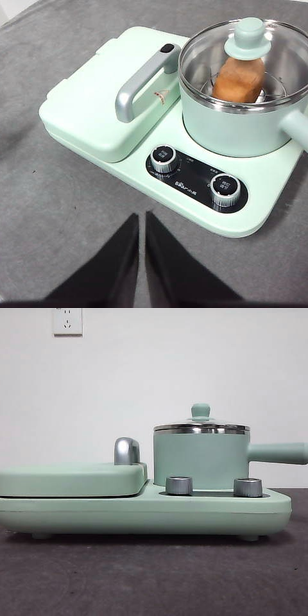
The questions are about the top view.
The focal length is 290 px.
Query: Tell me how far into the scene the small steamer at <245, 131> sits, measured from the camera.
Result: ~32.9 cm.
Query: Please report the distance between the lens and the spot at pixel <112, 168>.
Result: ~39.7 cm.
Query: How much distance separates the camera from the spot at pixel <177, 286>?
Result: ~7.2 cm.
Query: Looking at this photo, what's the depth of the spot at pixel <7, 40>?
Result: ~76.3 cm.
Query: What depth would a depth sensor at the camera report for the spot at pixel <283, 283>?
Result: ~33.2 cm.
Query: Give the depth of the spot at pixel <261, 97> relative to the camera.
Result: ~37.2 cm.
